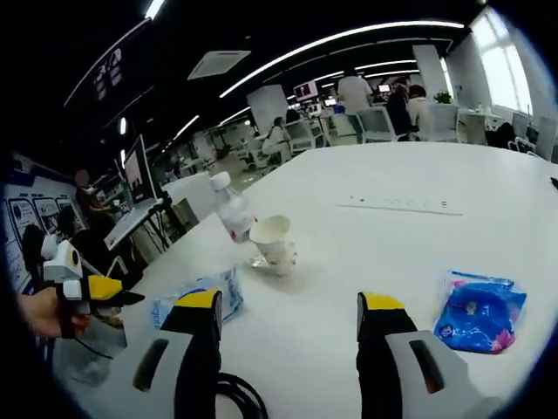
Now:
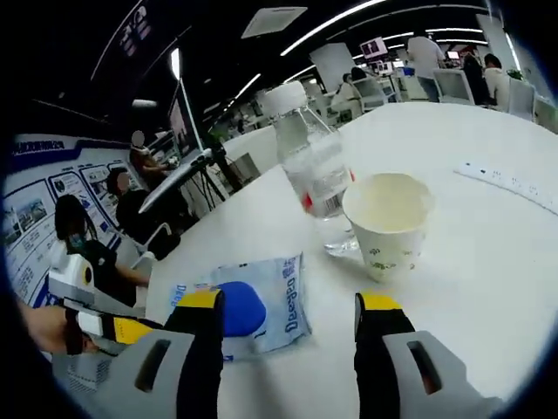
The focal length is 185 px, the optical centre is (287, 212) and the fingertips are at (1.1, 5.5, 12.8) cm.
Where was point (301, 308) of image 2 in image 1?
[237, 291]
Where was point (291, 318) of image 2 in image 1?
[232, 298]
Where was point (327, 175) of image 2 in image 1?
[241, 220]
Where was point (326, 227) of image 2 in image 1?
[245, 249]
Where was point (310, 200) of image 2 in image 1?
[234, 234]
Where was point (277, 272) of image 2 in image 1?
[222, 279]
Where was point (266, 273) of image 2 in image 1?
[215, 281]
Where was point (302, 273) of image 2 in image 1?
[235, 277]
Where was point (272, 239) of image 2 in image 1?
[215, 261]
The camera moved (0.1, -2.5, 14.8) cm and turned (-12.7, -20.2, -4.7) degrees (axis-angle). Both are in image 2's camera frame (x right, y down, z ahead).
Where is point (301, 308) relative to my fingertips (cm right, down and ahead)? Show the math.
Same point in image 1: (237, 291)
Lens distortion: small
Corrected for the turn = (237, 291) rotated by (12.7, 20.2, 4.7) degrees = (301, 243)
Shift in y = 243 - 308 = -65 px
Pixels from centre = 243 - 212 = 31 px
Depth = (focal length · move down - pixels from centre · move ahead) / shift = (185 · (-2.5) - 31 · 14.8) / (-65) = (-462.5 - 458.8) / (-65) = -921.3 / (-65) = 14.2 cm
Right of the camera ≈ 1.2 cm
Down from the camera ≈ 8.2 cm
From the fingertips = (right, down, depth) - fingertips = (1.2, 8.2, 14.2) - (1.1, 5.5, 12.8) = (0.1, 2.7, 1.4) cm
Between the fingers? no
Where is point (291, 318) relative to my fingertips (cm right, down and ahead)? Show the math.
Same point in image 1: (232, 298)
Lens distortion: noticeable, but triangulation still works here
Corrected for the turn = (232, 298) rotated by (12.7, 20.2, 4.7) degrees = (296, 248)
Shift in y = 248 - 318 = -70 px
Pixels from centre = 248 - 212 = 36 px
Depth = (focal length · move down - pixels from centre · move ahead) / shift = (185 · (-2.5) - 36 · 14.8) / (-70) = (-462.5 - 532.8) / (-70) = -995.3 / (-70) = 14.2 cm
Right of the camera ≈ 0.3 cm
Down from the camera ≈ 9.2 cm
From the fingertips = (right, down, depth) - fingertips = (0.3, 9.2, 14.2) - (1.1, 5.5, 12.8) = (-0.8, 3.7, 1.4) cm
Between the fingers? no
